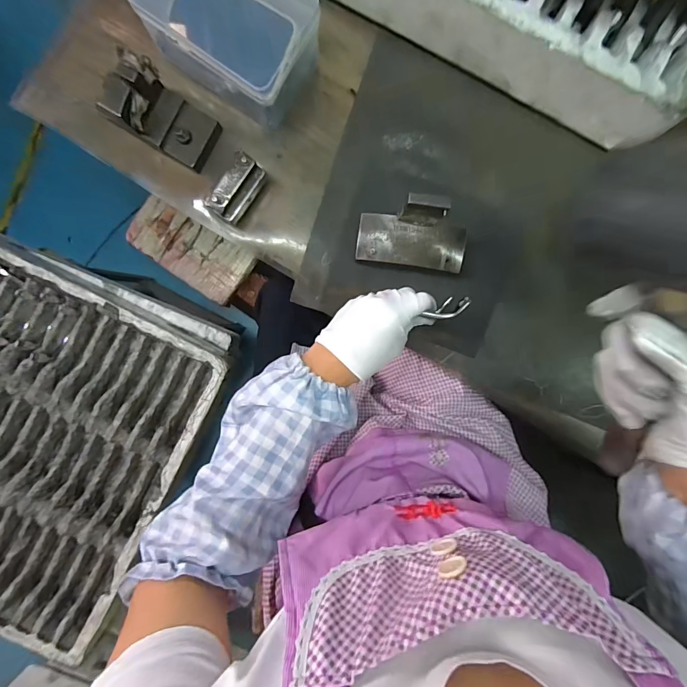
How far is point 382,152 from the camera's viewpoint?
459 mm

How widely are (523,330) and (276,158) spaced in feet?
1.211

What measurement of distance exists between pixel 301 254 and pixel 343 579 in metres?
0.347

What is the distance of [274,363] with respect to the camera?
0.373m

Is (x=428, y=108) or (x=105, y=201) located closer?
(x=428, y=108)

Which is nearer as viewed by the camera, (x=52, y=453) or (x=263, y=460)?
(x=263, y=460)

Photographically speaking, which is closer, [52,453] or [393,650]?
[393,650]

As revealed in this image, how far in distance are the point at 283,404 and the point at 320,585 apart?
0.454 ft

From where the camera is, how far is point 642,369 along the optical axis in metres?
0.227

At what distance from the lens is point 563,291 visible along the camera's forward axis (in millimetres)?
446

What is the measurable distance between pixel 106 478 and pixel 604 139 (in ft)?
2.851

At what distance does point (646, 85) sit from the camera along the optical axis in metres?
0.377

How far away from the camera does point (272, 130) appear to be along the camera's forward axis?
45.9 centimetres

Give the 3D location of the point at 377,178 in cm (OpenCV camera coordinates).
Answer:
(4.1, -20.0, 46.0)

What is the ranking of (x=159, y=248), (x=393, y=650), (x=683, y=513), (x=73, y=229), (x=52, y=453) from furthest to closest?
(x=73, y=229) → (x=159, y=248) → (x=52, y=453) → (x=683, y=513) → (x=393, y=650)

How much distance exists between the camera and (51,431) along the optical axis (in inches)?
25.03

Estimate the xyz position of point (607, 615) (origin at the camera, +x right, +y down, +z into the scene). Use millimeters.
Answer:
(162, 166, 231)

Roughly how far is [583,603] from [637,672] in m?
0.039

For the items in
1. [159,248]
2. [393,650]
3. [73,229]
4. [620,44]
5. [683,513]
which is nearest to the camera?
[393,650]

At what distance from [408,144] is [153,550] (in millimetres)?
506

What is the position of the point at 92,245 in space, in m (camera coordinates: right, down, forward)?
(-0.836, -0.326, 1.258)

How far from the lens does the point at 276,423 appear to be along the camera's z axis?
0.347m

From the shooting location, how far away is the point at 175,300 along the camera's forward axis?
1.254 m
